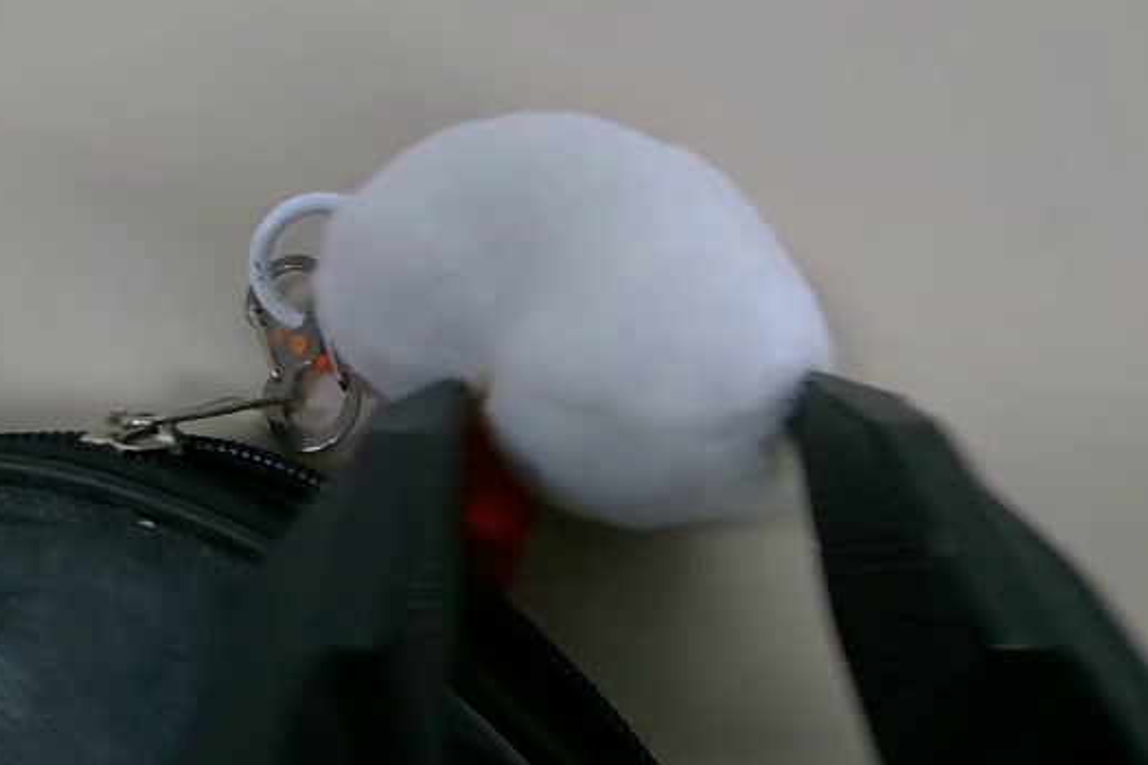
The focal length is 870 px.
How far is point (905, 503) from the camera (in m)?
0.073
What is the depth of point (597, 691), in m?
0.098
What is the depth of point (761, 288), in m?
0.098
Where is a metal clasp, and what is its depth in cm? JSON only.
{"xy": [294, 362], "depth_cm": 12.5}
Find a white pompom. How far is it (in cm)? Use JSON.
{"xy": [583, 307], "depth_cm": 9.5}
